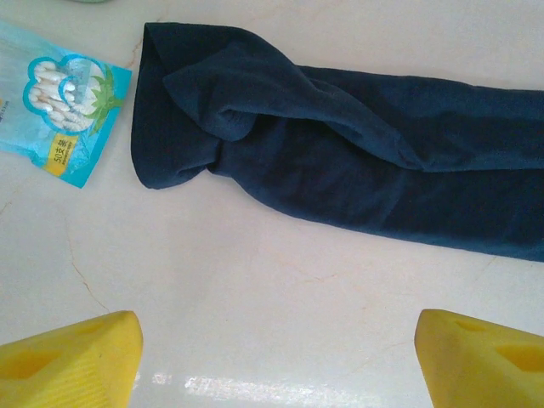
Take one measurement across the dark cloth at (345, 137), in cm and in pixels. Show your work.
Actual size ≈ 13.1 cm
Opposite edges: (327, 222), (359, 72)
Size in pixels = √((359 - 327)² + (222 - 72)²) = 153 px
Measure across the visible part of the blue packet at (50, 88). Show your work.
Actual size ≈ 8.1 cm
Opposite edges: (24, 155), (66, 49)
Size in pixels = √((66 - 24)² + (155 - 49)²) = 114 px
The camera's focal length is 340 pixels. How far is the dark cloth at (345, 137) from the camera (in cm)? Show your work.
Depth = focal length · actual size / size in pixels = 340 · 13.1 / 153 = 29.1 cm
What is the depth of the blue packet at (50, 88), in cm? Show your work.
Depth = focal length · actual size / size in pixels = 340 · 8.1 / 114 = 24.2 cm
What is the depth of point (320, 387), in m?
0.29
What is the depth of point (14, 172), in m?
0.24
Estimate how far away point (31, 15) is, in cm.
24.1
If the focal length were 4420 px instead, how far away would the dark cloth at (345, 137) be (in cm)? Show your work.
Depth = focal length · actual size / size in pixels = 4420 · 13.1 / 153 = 378.4 cm
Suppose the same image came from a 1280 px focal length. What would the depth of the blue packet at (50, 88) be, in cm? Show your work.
Depth = focal length · actual size / size in pixels = 1280 · 8.1 / 114 = 90.9 cm
